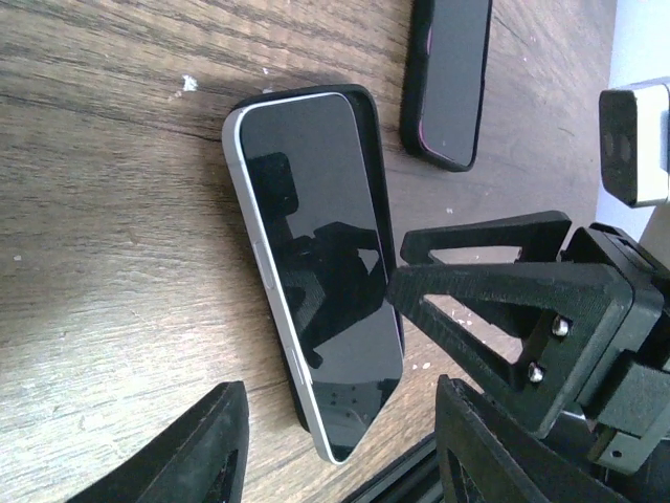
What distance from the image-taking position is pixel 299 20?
16.6cm

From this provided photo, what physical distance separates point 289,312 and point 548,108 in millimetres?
384

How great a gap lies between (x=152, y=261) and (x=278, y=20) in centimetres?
10.4

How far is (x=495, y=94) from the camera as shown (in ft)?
1.026

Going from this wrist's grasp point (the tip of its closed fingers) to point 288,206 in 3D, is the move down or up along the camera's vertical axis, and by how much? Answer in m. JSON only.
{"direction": "up", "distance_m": 0.052}

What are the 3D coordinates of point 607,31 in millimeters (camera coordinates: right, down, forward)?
(373, -309, 563)

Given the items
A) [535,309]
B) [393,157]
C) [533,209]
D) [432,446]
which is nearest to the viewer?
[535,309]

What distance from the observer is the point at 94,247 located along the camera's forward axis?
11.8 centimetres

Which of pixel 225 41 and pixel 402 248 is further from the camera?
pixel 402 248

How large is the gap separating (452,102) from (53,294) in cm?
21.9

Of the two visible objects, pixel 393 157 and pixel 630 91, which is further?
pixel 393 157

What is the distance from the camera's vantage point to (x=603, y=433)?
5.62 inches

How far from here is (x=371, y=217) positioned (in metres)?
0.187

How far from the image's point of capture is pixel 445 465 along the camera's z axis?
8.6 cm

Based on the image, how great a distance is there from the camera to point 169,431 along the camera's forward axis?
6.8cm

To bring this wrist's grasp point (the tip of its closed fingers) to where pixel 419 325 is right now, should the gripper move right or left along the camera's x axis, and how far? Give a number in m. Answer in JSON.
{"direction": "right", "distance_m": 0.032}

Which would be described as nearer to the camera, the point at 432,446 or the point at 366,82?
the point at 366,82

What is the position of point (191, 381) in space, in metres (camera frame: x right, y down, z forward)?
(-0.053, 0.045, 0.146)

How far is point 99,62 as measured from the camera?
0.376ft

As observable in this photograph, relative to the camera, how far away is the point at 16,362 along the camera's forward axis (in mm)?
107

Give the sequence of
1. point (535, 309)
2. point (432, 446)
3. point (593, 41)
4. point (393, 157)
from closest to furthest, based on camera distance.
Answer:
point (535, 309)
point (393, 157)
point (432, 446)
point (593, 41)

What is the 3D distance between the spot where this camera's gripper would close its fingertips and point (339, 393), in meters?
0.080

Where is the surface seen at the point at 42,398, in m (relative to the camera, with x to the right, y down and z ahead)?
(-0.082, 0.040, 0.112)

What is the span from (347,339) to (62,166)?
0.398 feet

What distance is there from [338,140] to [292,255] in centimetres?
5.3

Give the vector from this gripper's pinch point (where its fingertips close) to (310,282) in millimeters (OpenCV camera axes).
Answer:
(-12, -24, 63)

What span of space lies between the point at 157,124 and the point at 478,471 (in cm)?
12.7
